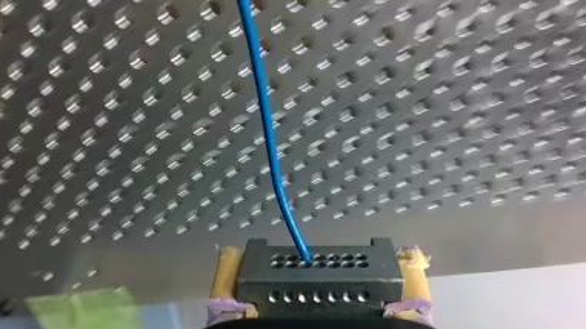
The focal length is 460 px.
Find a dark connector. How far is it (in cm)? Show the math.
Location: (314, 277)
Edges: (237, 277), (400, 277)
Span in the image = 400 − 237 = 163 px
Actual span ≈ 3.6 cm
Depth = focal length × actual span ÷ span in the image = 460 × 3.6 ÷ 163 = 10.2 cm
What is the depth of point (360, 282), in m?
0.101
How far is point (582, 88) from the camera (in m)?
0.250
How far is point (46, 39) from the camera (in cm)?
21.6
